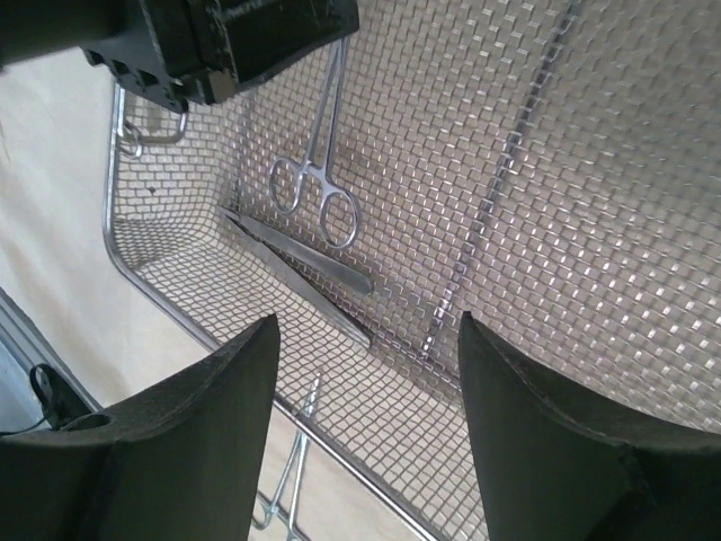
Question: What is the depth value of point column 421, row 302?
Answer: ~0.239 metres

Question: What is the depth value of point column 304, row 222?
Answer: ~0.275 metres

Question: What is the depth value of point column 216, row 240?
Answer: ~0.317 metres

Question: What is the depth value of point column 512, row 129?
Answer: ~0.197 metres

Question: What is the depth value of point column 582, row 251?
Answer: ~0.190 metres

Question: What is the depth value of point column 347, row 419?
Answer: ~0.219 metres

